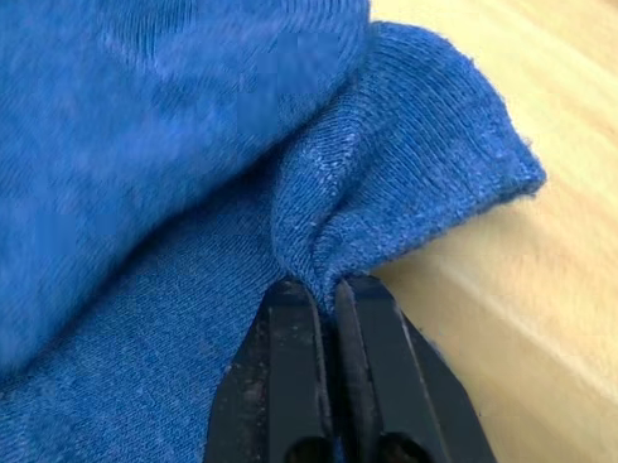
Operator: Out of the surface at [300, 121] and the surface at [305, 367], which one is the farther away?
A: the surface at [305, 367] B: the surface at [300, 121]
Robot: B
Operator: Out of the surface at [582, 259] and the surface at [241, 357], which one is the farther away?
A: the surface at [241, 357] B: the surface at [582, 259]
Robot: B
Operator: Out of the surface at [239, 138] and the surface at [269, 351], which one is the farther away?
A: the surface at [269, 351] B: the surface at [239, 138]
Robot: B
